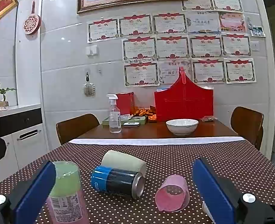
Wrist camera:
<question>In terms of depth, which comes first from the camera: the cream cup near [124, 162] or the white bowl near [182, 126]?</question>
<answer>the cream cup</answer>
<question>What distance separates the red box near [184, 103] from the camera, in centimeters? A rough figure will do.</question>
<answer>approximately 123 cm</answer>
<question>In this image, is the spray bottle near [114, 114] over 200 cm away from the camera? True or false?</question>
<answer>false</answer>
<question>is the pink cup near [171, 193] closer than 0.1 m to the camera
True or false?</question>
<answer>false</answer>
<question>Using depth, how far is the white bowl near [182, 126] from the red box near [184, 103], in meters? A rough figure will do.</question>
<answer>approximately 0.40 m</answer>
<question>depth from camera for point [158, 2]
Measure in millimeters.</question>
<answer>approximately 1349 mm</answer>
